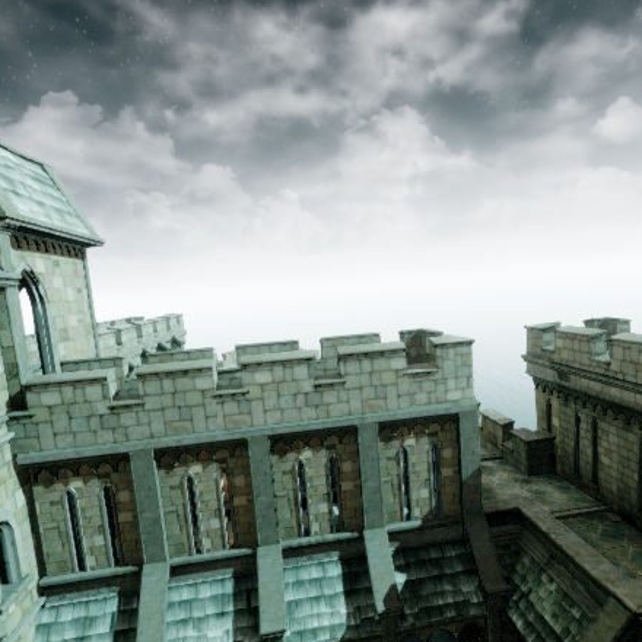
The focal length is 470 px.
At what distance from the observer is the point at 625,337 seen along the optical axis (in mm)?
13545

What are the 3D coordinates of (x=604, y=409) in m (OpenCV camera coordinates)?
(9.47, 2.98, 14.70)

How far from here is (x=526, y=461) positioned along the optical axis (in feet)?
58.9

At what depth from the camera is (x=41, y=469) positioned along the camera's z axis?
519 inches

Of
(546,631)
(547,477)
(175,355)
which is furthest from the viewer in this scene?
(547,477)

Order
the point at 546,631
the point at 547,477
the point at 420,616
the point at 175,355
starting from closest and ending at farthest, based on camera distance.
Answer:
the point at 546,631, the point at 420,616, the point at 175,355, the point at 547,477

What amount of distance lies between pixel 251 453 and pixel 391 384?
453 centimetres

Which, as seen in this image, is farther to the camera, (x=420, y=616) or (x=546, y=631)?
(x=420, y=616)

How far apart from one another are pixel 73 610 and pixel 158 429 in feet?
18.5

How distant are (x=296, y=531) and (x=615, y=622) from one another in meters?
8.48

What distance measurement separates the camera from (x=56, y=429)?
12998mm

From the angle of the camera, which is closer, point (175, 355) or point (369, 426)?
point (369, 426)

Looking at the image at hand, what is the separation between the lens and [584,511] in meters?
14.7

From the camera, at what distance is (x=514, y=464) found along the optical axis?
19.0 m

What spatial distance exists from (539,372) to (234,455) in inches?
492

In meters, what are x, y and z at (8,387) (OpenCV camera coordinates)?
(-8.35, 1.86, 13.17)

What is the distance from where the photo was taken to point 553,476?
17.7 meters

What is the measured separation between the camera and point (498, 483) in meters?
17.6

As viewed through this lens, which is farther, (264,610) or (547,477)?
(547,477)

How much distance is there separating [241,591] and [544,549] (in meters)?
9.05

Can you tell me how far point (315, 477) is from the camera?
45.6 feet

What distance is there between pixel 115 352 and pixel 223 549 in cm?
1129

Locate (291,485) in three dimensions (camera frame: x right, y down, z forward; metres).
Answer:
(-0.85, 4.98, 13.85)
